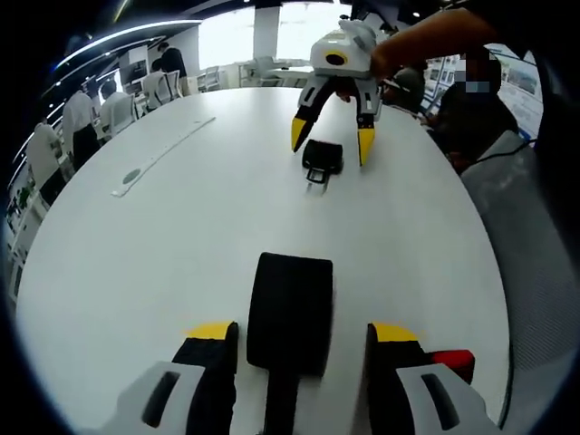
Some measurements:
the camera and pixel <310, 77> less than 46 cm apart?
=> yep
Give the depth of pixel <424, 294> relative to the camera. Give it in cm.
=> 14.1 cm
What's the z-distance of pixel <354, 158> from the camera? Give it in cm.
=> 26.6 cm
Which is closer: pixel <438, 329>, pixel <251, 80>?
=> pixel <438, 329>
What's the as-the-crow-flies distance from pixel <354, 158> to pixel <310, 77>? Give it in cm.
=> 14.1 cm
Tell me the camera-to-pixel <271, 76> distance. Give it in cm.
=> 183.8 cm
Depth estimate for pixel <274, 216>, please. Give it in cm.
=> 18.5 cm
